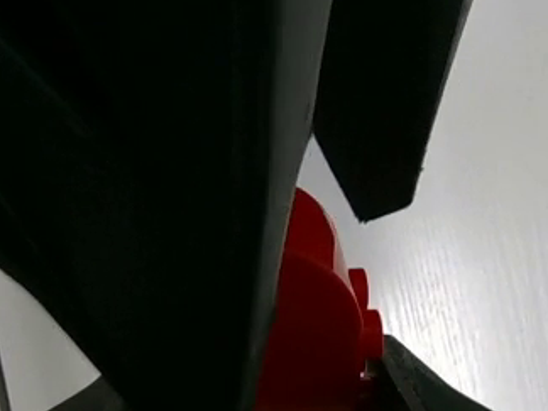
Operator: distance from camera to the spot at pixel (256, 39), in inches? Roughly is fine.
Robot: 2 in
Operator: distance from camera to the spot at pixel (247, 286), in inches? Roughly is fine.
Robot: 3 in
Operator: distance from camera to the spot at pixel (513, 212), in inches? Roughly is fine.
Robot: 14 in
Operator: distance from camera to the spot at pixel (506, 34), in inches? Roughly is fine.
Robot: 14 in
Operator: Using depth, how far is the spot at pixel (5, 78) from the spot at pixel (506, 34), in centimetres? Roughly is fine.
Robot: 33 cm
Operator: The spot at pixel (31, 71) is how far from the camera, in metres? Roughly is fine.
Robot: 0.06 m
